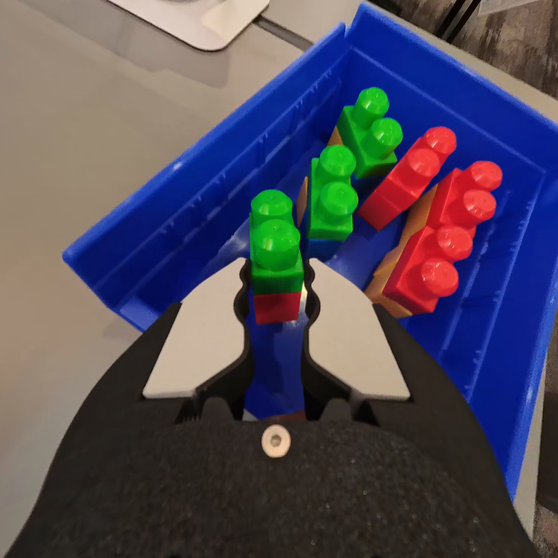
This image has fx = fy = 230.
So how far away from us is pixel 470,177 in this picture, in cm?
19cm
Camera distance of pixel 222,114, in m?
0.27m
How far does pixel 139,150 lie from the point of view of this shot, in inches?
9in
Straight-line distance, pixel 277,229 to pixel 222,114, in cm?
22cm
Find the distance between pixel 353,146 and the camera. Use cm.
21cm
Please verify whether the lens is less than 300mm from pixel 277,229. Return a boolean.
true
